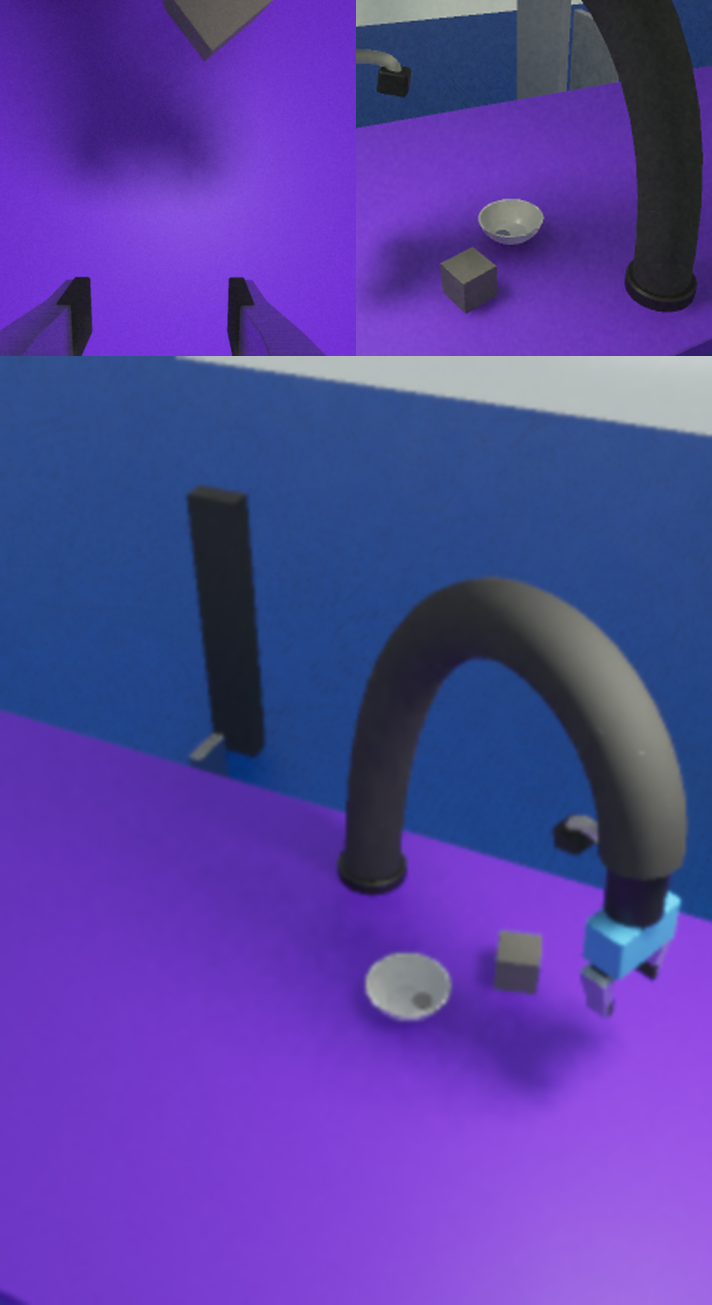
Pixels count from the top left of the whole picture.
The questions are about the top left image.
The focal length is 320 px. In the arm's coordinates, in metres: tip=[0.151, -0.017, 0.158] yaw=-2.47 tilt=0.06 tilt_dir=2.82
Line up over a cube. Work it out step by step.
Cube: at (213, 15)
Going straight down, the gripper lands at: (166, 208)
Error right in the image ≈ 0.031 m
Error up in the image ≈ 0.142 m
Image right, in the arm's axes = (cos(yaw), sin(yaw)) = (cos(-2.47), sin(-2.47)) = (-0.783, -0.622)
Image up, in the arm's axes = (-sin(yaw), cos(yaw)) = (0.622, -0.783)
Move = error right · image right + error up · image up = 0.031 · (-0.783, -0.622) + 0.142 · (0.622, -0.783) = (0.064, -0.130) m
New position = tip + move = (0.151, -0.017) + (0.064, -0.130) = (0.215, -0.147) m
Length of the move = √(0.064² + (-0.130)²) = 0.145 m
Lined up before the move (within 0.02 m)? 0.145 ≥ 0.02, so no
